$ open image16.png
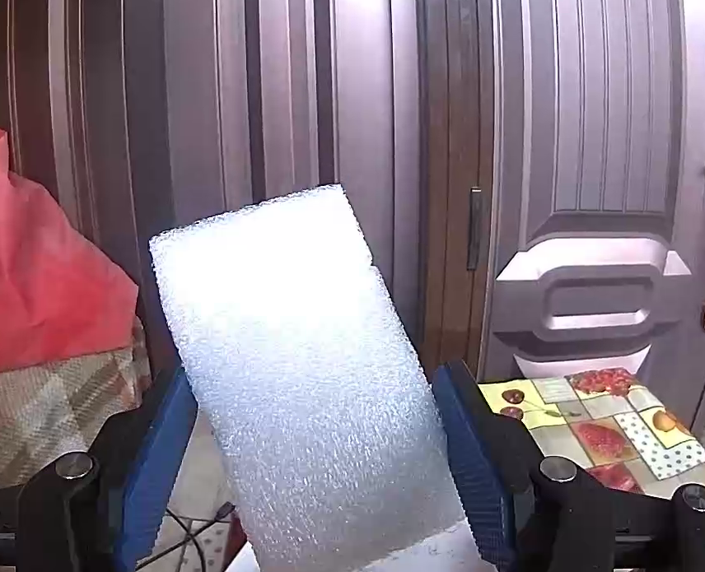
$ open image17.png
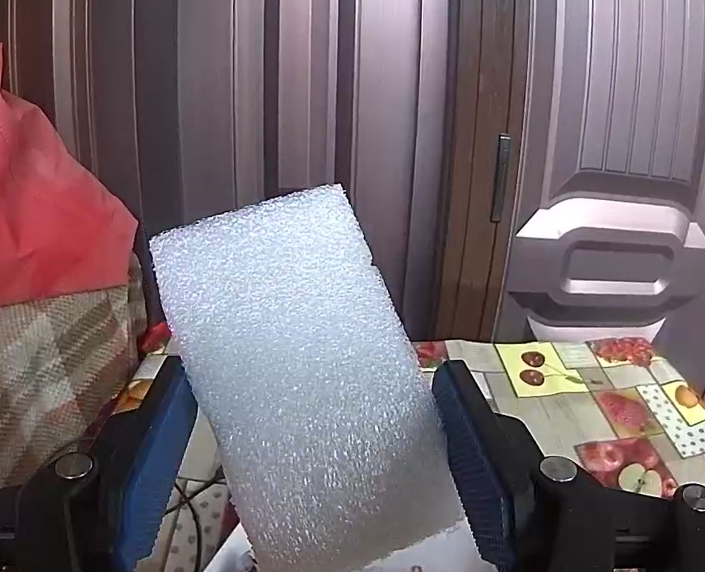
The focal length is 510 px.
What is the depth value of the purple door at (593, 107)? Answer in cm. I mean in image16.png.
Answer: 90.6 centimetres.
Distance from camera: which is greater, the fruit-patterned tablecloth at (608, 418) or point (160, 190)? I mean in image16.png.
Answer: Point (160, 190).
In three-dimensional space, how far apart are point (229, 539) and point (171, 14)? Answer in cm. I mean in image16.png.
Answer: 90.4 centimetres.
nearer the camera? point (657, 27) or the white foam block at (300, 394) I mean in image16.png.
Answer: The white foam block at (300, 394).
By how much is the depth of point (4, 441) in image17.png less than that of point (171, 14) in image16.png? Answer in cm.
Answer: 38.4 centimetres.
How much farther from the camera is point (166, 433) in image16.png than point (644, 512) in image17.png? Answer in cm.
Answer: 2.2 centimetres.
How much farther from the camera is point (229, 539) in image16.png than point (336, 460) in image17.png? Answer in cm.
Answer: 41.5 centimetres.
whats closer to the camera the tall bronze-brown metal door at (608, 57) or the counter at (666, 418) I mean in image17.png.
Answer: The counter.
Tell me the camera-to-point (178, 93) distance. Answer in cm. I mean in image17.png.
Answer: 85.5 centimetres.
